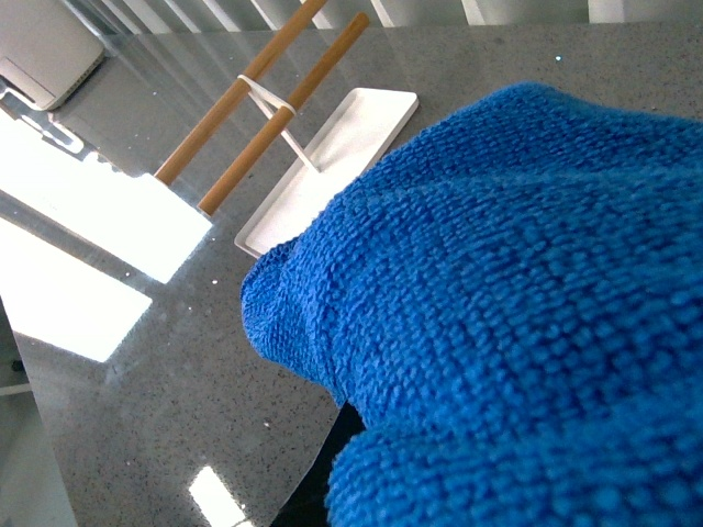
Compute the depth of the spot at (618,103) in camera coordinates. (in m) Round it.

0.37

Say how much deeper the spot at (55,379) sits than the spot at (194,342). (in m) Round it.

0.09

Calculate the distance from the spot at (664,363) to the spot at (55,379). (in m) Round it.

0.66

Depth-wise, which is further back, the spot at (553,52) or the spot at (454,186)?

spot at (553,52)

